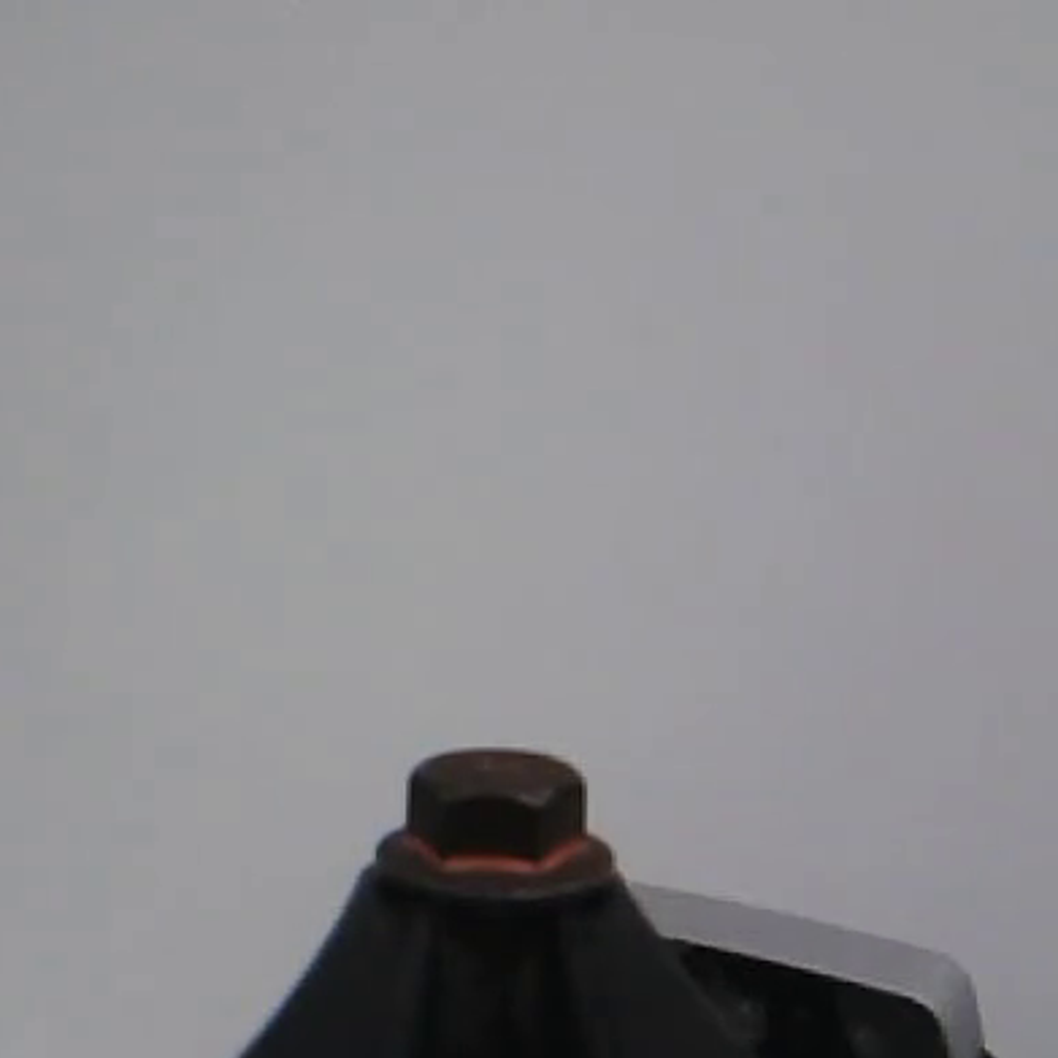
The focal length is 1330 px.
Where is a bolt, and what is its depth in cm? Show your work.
Location: (477, 799)
Opposite edges: (409, 805), (583, 805)
Size in pixels = 583 − 409 = 174 px
True size ≈ 1.5 cm
Depth = focal length × true size / size in pixels = 1330 × 1.5 / 174 = 11.5 cm
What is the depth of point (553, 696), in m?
0.551
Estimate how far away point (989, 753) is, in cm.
52.7
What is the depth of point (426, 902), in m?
0.104
